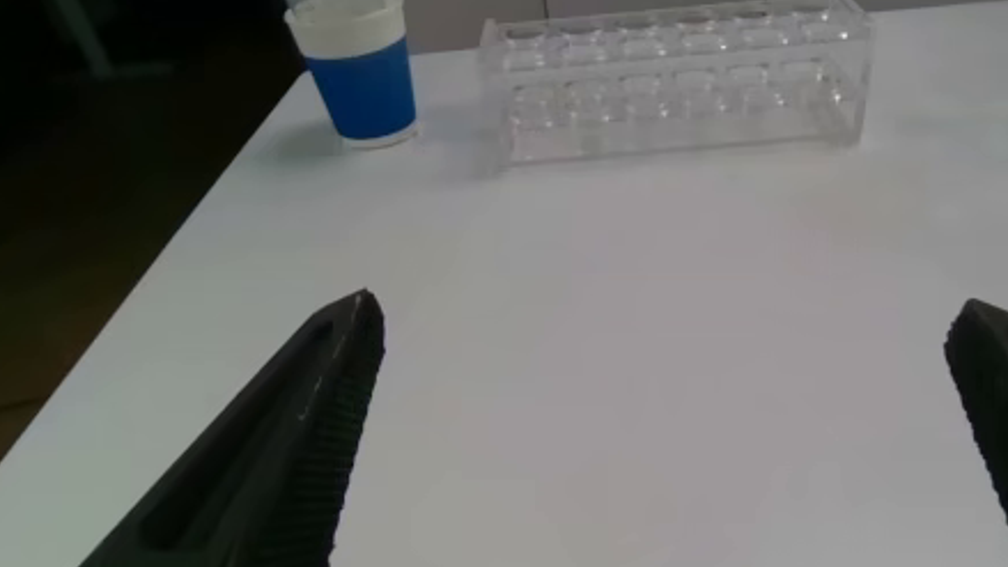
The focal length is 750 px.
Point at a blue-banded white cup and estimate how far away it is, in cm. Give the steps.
Location: (357, 51)
Edge pixels: (345, 17), (368, 146)
Apparent span = sqrt((368 - 345)**2 + (146 - 17)**2) = 131 px
Actual span ~ 8.6 cm
Distance from the camera = focal length * actual span / apparent span = 750 * 8.6 / 131 = 49.2 cm
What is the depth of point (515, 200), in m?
0.458
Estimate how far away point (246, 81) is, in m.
2.828
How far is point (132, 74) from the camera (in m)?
2.970
